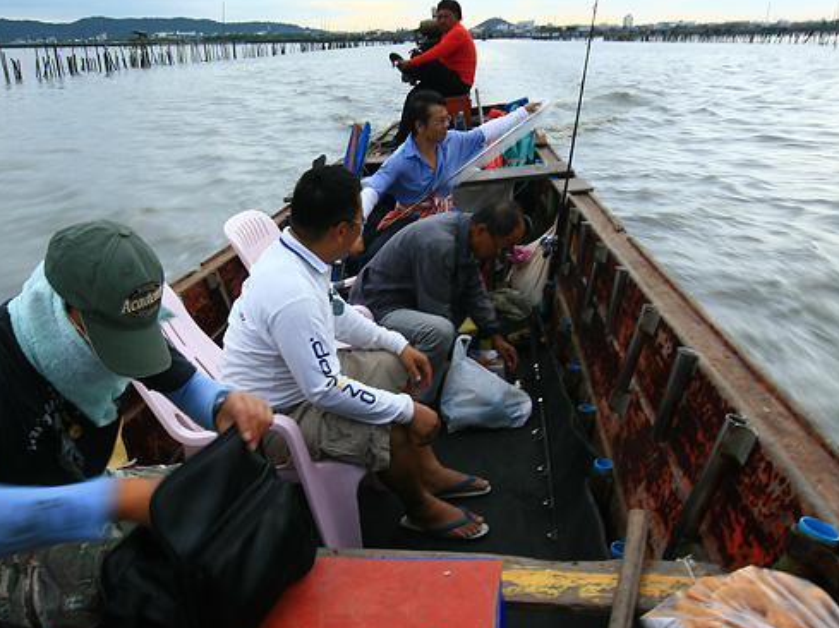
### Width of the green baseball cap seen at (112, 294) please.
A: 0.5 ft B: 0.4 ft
A

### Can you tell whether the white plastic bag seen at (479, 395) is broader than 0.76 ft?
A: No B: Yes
B

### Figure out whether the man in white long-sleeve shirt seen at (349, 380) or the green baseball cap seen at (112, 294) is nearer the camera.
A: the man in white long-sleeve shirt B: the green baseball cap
B

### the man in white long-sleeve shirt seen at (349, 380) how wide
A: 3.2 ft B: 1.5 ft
B

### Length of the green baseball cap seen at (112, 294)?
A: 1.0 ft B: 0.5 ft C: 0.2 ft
A

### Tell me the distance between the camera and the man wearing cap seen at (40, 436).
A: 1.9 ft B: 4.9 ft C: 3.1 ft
B

